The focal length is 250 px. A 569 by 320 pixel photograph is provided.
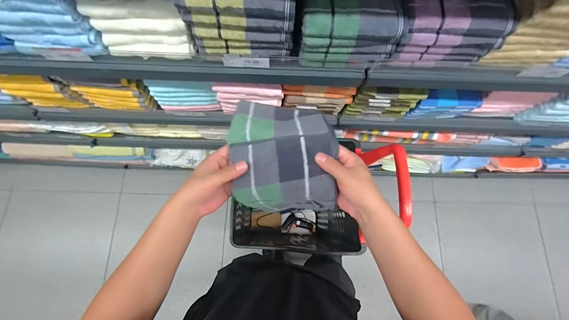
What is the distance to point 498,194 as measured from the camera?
166.4 cm

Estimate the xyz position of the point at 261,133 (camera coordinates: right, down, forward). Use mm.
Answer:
(-38, -44, 408)

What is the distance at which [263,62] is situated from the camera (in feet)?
1.810

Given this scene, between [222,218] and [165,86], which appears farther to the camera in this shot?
[222,218]

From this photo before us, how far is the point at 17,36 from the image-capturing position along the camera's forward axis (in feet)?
1.708

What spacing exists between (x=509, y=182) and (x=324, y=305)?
6.125ft

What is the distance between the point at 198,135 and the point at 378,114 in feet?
2.671

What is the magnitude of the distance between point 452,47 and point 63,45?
809 millimetres

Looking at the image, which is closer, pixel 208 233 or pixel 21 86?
pixel 21 86

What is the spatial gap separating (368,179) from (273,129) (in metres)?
0.170

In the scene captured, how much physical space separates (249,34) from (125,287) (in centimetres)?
46.5

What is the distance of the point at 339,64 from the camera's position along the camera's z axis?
555 millimetres

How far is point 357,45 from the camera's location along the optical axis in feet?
1.609

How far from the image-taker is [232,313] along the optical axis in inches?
13.51

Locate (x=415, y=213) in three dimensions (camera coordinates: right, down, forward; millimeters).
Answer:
(889, 364, 1690)

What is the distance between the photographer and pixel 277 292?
0.386m

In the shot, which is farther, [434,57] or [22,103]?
[22,103]

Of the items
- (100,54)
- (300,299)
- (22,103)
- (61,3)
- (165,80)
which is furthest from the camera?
(22,103)

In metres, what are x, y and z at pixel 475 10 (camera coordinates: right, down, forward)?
(0.343, -0.269, 0.447)

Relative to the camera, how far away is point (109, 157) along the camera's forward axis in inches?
54.27

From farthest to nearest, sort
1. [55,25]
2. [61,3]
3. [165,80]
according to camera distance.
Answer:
1. [165,80]
2. [55,25]
3. [61,3]

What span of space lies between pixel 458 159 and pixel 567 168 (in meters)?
0.720

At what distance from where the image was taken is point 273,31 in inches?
18.22
